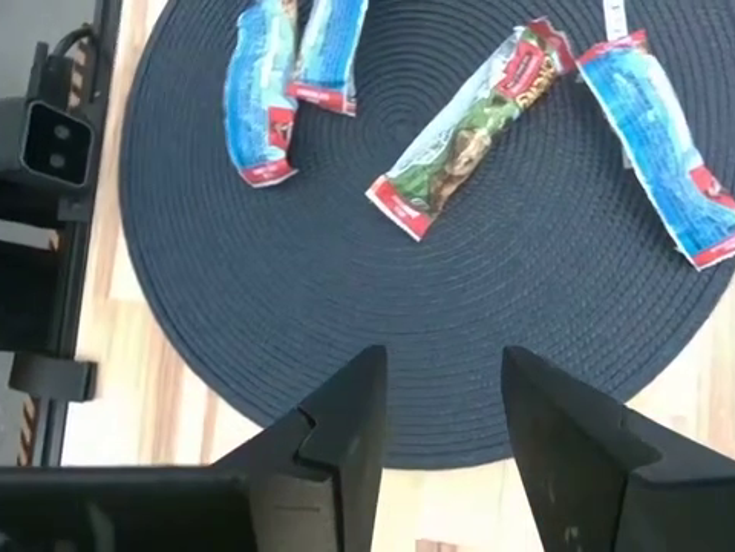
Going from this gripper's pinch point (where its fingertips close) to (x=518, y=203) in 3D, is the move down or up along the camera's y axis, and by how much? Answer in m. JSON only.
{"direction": "up", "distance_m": 0.059}

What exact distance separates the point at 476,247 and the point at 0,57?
1.811m

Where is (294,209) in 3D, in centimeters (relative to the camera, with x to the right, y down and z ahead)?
(-4.3, -4.0, 30.0)

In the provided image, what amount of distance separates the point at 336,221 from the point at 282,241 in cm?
3.5

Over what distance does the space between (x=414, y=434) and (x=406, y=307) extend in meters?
0.069

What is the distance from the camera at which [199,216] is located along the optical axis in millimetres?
316

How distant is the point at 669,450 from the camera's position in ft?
0.195

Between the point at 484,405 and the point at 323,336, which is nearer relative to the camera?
the point at 484,405

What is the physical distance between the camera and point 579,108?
0.868 ft

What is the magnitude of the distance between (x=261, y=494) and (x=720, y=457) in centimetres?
5.5

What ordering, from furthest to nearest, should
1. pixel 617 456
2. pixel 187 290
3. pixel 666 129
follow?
pixel 187 290
pixel 666 129
pixel 617 456

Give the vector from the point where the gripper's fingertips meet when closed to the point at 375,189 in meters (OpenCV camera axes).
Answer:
(-0.013, -0.064, 0.151)

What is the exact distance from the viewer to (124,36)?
1.141 feet

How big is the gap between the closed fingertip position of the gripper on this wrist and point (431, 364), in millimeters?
166

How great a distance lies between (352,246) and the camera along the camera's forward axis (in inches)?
11.36

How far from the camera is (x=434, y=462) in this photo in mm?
265

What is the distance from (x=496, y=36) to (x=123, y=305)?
0.282 m

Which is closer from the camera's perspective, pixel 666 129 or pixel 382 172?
pixel 666 129

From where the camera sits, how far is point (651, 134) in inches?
9.15

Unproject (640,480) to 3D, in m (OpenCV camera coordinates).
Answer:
(0.031, 0.023, 0.053)

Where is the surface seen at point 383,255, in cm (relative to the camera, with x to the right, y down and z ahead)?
(1.0, -1.2, 28.3)

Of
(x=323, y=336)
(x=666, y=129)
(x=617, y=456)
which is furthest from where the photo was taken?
(x=323, y=336)

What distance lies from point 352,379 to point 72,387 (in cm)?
30.0

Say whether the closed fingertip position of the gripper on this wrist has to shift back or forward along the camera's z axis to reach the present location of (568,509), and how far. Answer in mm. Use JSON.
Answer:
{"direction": "back", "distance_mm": 37}

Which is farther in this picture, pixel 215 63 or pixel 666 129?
pixel 215 63

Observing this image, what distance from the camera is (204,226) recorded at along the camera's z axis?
31.5 centimetres

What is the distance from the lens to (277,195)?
30.4 cm
